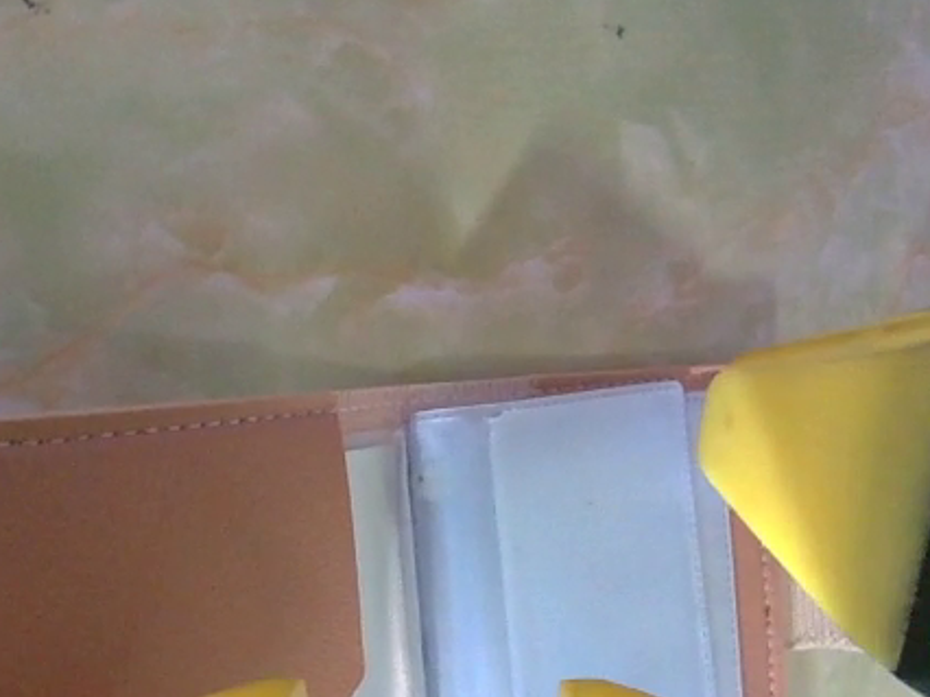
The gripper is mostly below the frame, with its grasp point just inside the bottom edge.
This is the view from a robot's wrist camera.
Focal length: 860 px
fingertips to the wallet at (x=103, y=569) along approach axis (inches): 0.6
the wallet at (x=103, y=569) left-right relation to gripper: left
